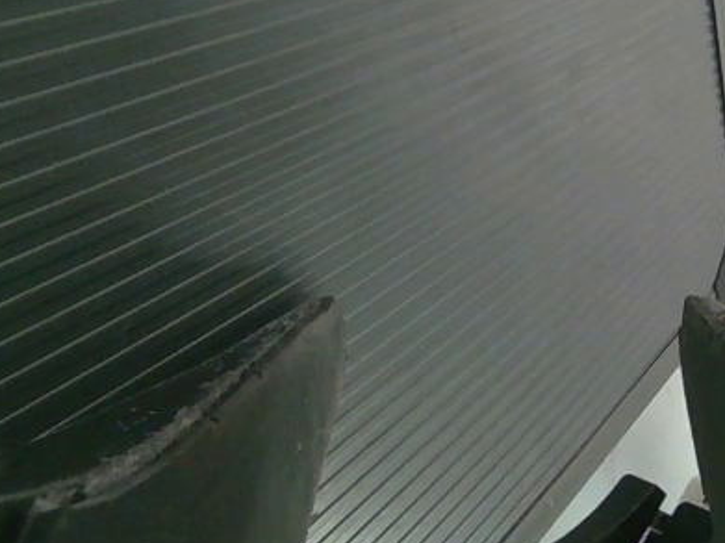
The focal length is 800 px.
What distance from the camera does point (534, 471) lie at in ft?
0.705

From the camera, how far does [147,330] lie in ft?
0.449

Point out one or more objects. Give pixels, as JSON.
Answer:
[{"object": "ribbed lid", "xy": [184, 47]}]

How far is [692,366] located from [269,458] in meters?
0.071

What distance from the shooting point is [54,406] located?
128 millimetres

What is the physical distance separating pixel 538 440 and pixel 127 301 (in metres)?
0.123

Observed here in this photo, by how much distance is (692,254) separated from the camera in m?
0.273

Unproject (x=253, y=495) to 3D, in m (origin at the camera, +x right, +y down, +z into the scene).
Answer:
(-0.014, 0.029, 0.112)

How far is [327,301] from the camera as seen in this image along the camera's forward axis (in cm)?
15.2

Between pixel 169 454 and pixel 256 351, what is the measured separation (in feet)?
0.114

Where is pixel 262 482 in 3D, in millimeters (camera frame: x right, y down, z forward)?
(-13, 29, 115)

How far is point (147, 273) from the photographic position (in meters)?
0.136

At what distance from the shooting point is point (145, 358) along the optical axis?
0.450 ft

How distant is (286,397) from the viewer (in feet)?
0.410
